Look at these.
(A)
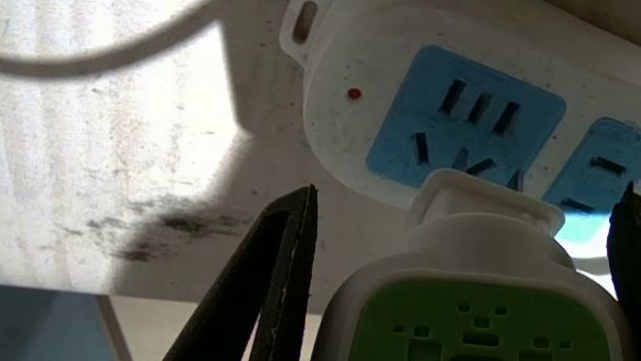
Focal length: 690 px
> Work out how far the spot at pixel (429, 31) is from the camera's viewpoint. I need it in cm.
Roughly 14.6 cm.
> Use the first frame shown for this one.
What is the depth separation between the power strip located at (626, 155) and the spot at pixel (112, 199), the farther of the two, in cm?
About 6.2 cm further away.
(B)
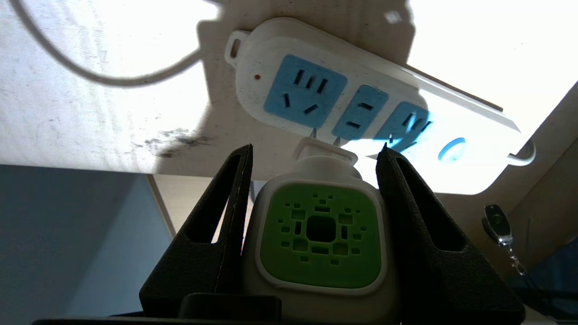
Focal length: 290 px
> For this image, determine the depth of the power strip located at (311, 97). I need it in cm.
I'd estimate 15.9 cm.
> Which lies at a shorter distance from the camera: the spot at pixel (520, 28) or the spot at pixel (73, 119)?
Closer: the spot at pixel (520, 28)
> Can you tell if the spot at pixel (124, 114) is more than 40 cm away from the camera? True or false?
false
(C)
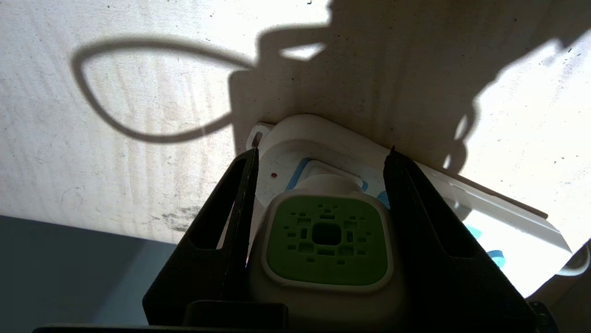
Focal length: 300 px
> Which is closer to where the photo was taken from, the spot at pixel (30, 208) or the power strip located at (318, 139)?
That would be the power strip located at (318, 139).
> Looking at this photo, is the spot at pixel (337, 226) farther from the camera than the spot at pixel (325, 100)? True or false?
false
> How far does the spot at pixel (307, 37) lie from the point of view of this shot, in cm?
Estimated at 10.8 cm.
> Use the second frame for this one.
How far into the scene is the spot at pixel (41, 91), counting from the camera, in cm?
That's 18.2 cm.
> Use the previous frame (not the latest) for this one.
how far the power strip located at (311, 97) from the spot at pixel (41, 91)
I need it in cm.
I get 17.0 cm.
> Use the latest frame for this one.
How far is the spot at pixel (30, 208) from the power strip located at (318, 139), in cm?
20.8 cm or so.
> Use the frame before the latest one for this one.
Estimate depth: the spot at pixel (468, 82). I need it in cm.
That's 18.6 cm.
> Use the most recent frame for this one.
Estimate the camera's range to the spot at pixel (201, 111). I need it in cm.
Somewhere near 13.3 cm.
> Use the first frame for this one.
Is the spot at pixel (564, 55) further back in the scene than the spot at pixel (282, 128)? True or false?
false
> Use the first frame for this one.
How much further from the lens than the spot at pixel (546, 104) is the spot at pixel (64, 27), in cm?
Just about 3.6 cm.
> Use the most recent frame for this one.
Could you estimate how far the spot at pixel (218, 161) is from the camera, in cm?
Somewhere near 14.8 cm.
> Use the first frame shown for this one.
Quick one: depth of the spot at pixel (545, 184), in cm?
16.0 cm from the camera.
